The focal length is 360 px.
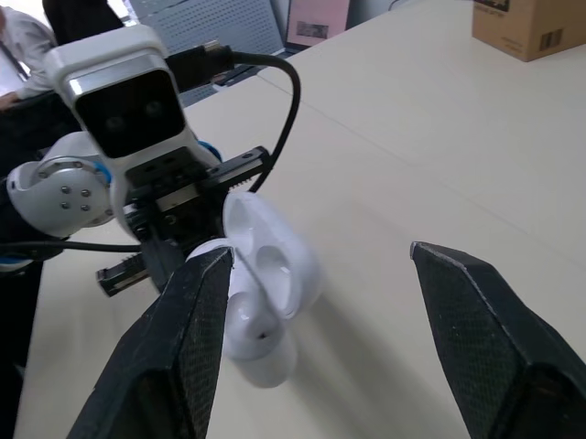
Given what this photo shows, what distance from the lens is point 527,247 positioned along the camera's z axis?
0.26 m

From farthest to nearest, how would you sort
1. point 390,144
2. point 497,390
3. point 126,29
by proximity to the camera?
point 390,144 → point 126,29 → point 497,390

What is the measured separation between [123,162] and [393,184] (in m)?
0.27

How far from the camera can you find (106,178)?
224 mm

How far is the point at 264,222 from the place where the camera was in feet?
0.35

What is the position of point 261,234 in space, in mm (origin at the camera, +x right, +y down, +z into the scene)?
(-9, 4, 108)

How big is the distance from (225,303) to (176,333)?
0.03m

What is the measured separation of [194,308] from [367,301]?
0.21m

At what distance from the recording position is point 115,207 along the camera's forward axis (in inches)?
6.75

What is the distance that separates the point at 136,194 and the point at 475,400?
0.15 m

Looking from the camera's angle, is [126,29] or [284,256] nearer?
[284,256]

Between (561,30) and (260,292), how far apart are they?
53.3cm

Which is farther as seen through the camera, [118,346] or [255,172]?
[255,172]

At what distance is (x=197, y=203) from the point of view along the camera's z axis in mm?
175

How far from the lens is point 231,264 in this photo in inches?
3.78

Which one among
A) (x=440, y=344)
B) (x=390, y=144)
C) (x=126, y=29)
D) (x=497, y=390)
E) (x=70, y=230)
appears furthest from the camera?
(x=390, y=144)

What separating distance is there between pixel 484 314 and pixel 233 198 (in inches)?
3.84

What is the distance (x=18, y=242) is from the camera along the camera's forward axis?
22.6cm

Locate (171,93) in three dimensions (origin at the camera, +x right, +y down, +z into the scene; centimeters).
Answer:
(-4.9, -5.1, 14.3)

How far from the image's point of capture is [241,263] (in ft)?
0.42

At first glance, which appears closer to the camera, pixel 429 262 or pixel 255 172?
pixel 429 262

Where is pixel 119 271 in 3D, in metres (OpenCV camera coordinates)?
(-0.078, 0.022, 0.160)

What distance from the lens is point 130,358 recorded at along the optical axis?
0.06 meters
